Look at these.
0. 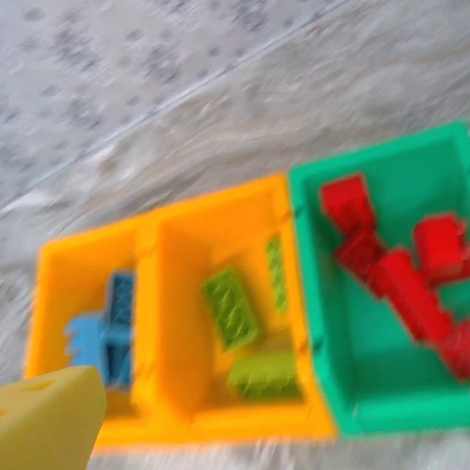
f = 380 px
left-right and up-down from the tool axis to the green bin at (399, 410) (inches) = right: 2.8, down: 4.9
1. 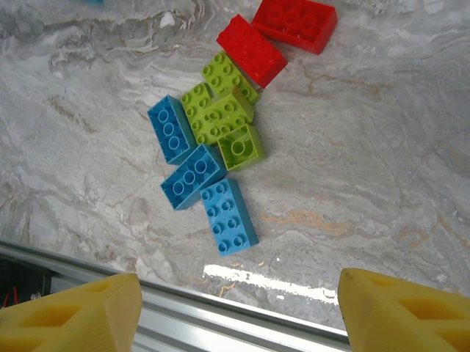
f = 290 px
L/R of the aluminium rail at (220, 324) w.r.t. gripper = left
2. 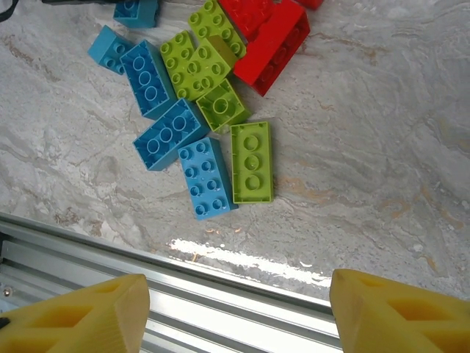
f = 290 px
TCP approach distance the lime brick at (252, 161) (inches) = 5.8
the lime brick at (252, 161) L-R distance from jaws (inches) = right: 0.5
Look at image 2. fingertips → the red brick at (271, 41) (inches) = 6.9
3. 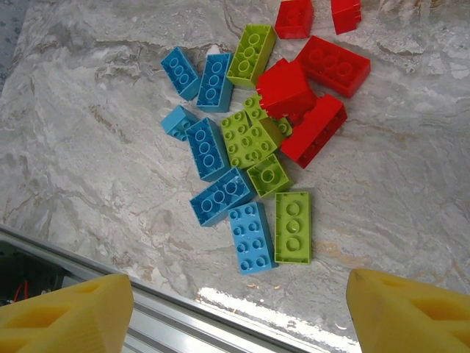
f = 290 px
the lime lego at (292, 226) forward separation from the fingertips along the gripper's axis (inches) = 5.9
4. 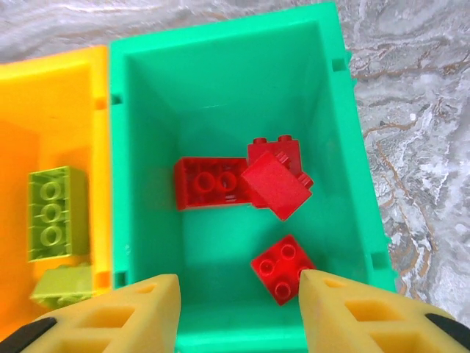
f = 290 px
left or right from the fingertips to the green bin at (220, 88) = left
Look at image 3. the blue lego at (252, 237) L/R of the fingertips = right
